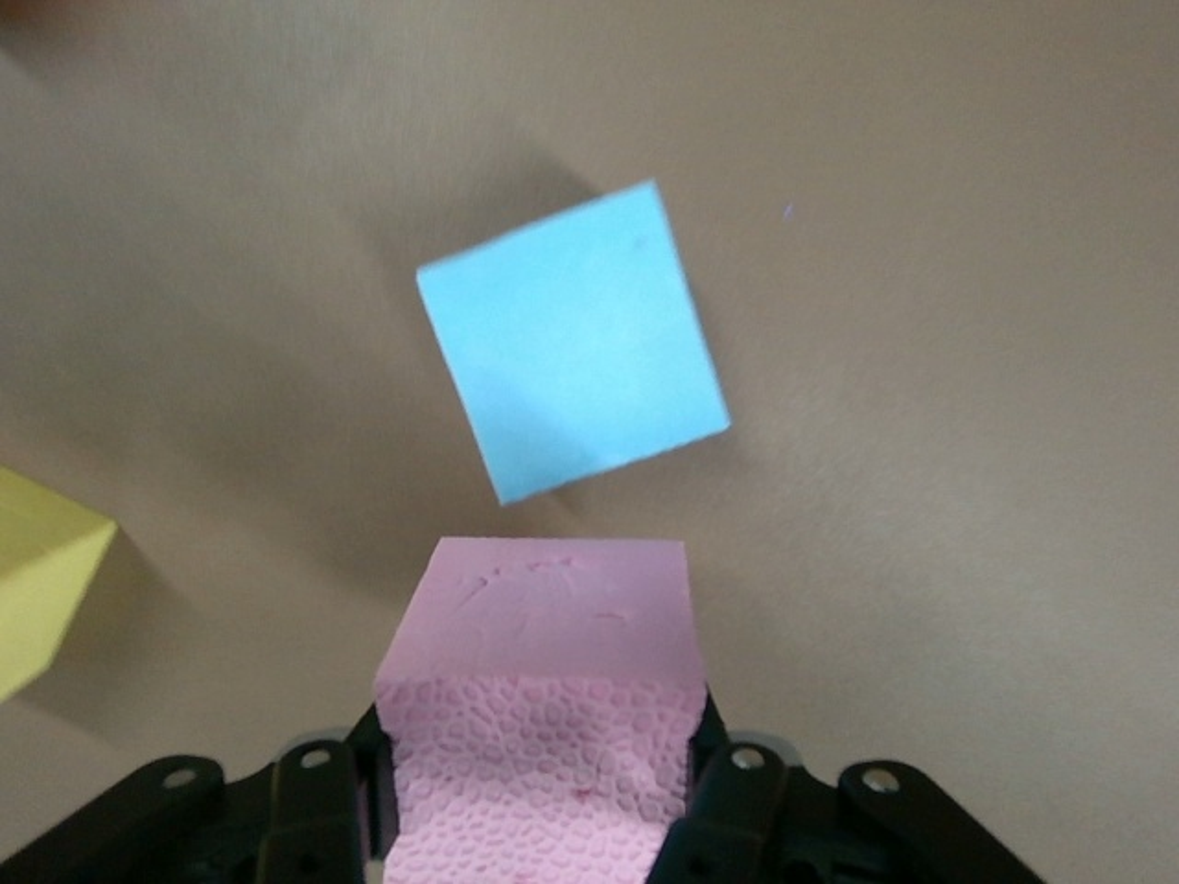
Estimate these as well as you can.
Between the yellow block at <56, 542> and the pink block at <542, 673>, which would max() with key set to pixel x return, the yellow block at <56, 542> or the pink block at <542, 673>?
The pink block.
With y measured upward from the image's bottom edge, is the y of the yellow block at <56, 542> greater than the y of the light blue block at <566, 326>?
No.
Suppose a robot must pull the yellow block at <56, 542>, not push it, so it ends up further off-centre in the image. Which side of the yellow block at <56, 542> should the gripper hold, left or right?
Left.
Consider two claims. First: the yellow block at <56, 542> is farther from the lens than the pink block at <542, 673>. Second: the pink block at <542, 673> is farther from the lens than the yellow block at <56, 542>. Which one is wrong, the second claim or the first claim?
The second claim.
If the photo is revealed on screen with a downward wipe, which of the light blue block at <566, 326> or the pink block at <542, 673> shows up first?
The light blue block.
